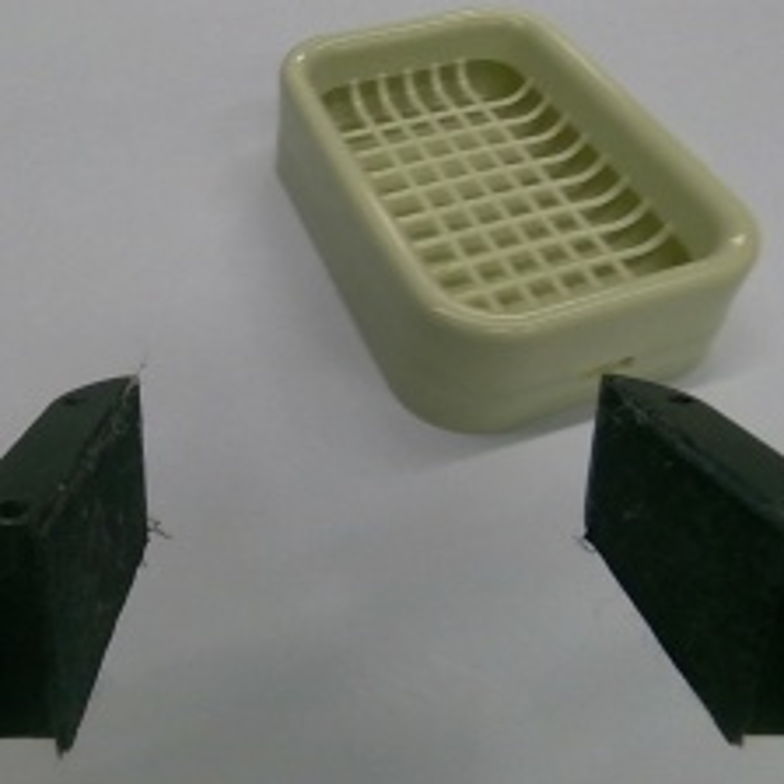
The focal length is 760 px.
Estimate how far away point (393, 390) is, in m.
0.182
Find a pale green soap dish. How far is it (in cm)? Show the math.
Position in the image: (533, 239)
Opposite edges: (341, 287), (651, 124)
Size in the image = √((651 - 341)² + (287 - 124)²) = 350 px
Actual size ≈ 8.7 cm
Depth = focal length · actual size / size in the image = 760 · 8.7 / 350 = 18.9 cm
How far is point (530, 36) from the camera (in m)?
0.219
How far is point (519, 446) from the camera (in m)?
0.175
